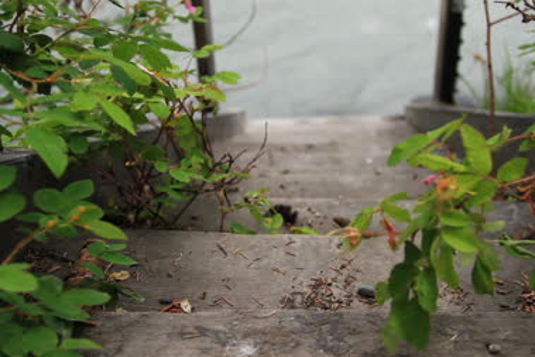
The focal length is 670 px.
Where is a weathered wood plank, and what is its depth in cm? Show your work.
Location: (274, 270)
Opposite edges: (133, 270), (517, 278)
Span in the image = √((517 − 133)² + (278 − 270)²) = 384 px
Real span ≈ 66.0 cm
Distance from the camera = focal length × real span ÷ span in the image = 670 × 66.0 ÷ 384 = 115.2 cm
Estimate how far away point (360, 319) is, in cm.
90.8
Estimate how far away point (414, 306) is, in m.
0.769
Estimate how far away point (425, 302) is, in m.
0.754
